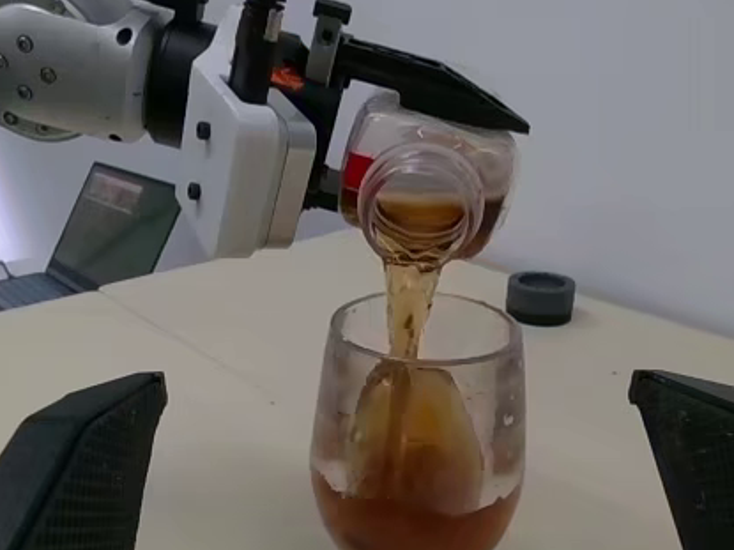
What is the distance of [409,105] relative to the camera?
23.0cm

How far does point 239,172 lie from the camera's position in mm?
205

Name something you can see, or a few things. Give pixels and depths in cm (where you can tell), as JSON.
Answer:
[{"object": "stemmed glass", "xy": [416, 437]}, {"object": "drink", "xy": [405, 303], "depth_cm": 21.6}]

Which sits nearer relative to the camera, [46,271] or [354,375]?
[354,375]

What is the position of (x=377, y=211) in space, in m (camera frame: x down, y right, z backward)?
(-0.018, 0.003, -0.204)

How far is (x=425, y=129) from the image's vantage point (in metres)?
0.217

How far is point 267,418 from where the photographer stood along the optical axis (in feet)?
1.535

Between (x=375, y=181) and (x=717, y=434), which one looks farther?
(x=375, y=181)

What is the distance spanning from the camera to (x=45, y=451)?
0.068 meters

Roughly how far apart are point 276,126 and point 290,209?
0.093ft

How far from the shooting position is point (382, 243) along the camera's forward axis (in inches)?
8.18

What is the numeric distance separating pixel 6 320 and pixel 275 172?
54.8 centimetres

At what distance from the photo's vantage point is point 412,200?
20.2cm

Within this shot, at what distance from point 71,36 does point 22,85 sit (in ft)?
0.087

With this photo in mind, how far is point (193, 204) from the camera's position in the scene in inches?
9.00

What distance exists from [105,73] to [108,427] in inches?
7.70

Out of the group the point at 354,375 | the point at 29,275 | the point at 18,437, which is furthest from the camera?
the point at 29,275

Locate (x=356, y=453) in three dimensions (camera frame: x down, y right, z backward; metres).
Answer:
(0.053, -0.003, -0.205)
